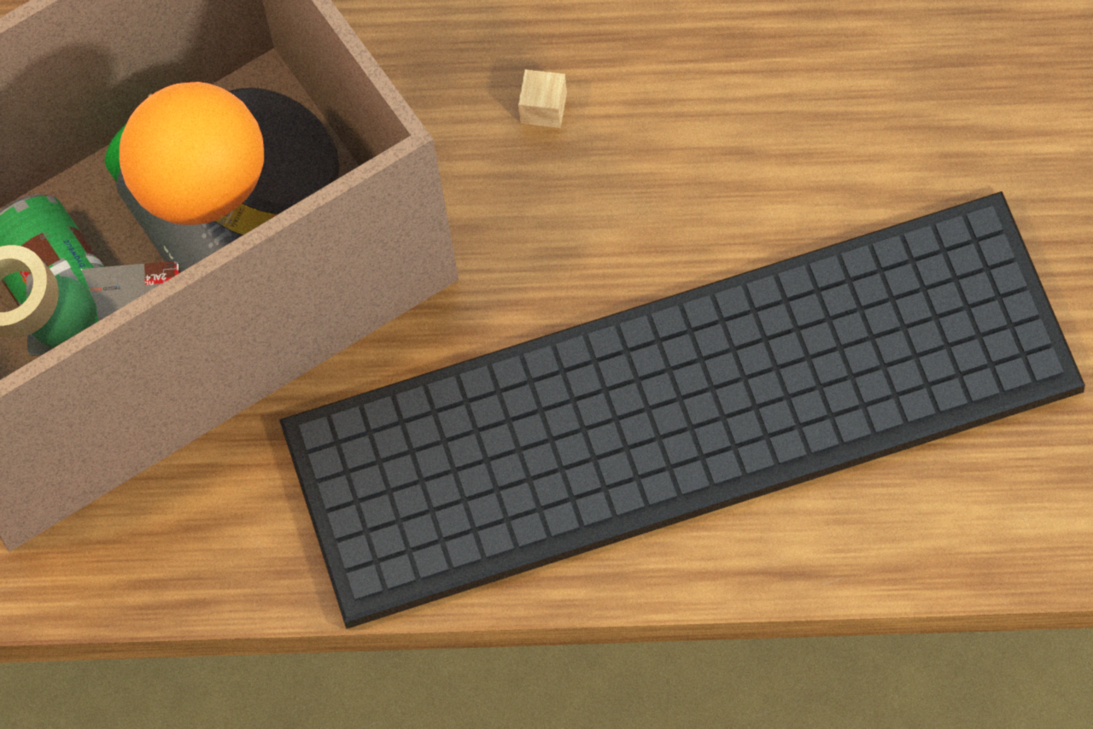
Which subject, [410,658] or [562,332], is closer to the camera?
[562,332]

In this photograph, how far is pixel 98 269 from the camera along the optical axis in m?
2.099

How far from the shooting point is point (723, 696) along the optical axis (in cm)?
274.0

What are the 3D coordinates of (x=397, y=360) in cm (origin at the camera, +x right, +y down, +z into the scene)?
(-8.5, -0.2, 212.2)

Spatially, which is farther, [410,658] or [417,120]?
[410,658]

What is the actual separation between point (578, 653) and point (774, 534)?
71.6 cm

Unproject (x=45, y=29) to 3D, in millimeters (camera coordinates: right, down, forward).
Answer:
(-277, -185, 2055)

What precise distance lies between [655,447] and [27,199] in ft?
1.267

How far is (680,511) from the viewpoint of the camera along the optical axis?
205.8 centimetres

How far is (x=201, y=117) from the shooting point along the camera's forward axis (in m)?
1.984

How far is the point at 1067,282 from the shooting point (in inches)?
83.40

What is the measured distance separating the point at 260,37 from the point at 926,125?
1.296 ft

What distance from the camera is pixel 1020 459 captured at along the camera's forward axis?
2.074 metres

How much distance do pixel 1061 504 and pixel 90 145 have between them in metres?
0.602

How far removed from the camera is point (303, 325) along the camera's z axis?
2.074 meters

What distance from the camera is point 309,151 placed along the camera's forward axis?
2.087 m

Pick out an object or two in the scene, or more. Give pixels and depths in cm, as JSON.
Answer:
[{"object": "block", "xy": [542, 98], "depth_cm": 216.2}]
